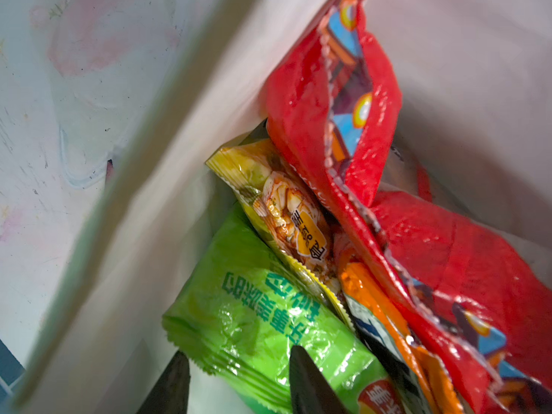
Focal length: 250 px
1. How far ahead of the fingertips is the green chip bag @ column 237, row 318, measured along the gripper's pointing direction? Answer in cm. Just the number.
1.2
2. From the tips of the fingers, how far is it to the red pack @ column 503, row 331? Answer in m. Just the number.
0.100
